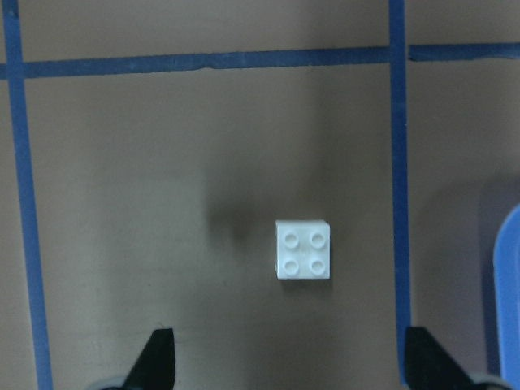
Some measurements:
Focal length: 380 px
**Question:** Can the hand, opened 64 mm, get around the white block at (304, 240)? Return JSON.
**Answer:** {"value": true}

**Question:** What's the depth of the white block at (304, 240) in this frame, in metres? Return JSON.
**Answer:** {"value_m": 0.220}

